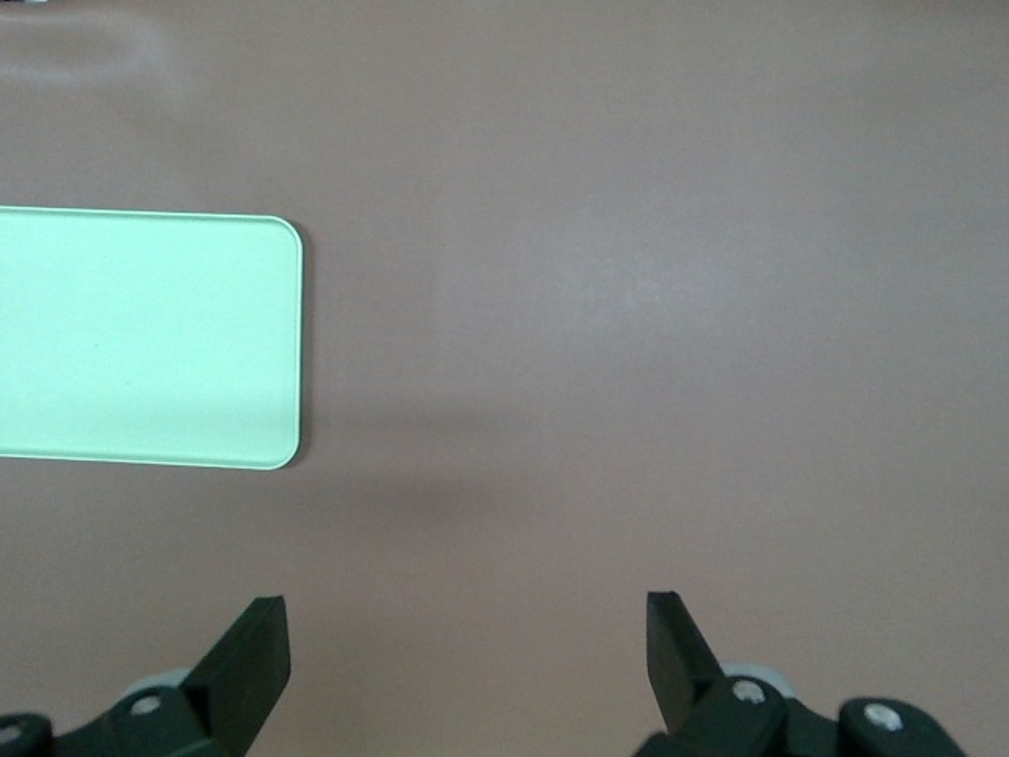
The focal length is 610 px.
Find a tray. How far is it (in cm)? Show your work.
Pixel: (152, 324)
Edges: (144, 461), (153, 213)
Size in the image = √((153 − 144)² + (461 − 213)²) = 248 px
Real size ≈ 26.4 cm
Depth = focal length × real size ÷ size in the image = 610 × 26.4 ÷ 248 = 64.9 cm
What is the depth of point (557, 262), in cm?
62.8
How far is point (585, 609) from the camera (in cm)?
65.7
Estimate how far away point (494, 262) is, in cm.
63.0
